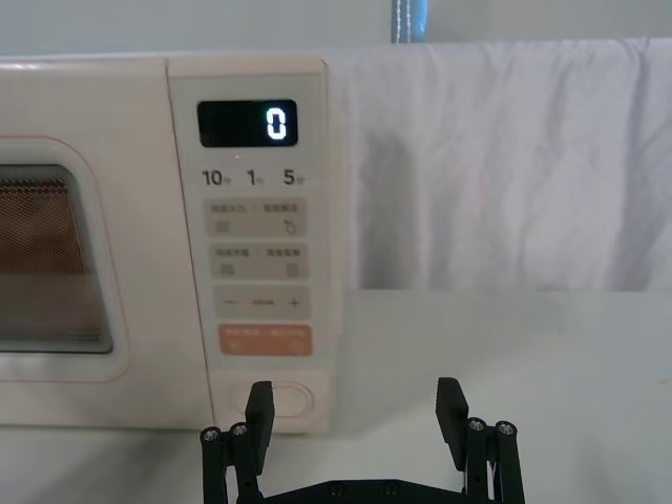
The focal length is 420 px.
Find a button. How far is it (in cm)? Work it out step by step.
Position in the image: (236, 301)
Edge pixels: (214, 301), (308, 303)
Span in the image = √((308 - 214)² + (303 - 301)²) = 94 px
True span ≈ 5.8 cm
Depth = focal length × true span / span in the image = 420 × 5.8 / 94 = 25.9 cm
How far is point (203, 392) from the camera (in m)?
0.277
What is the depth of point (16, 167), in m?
0.232
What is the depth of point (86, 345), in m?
0.275
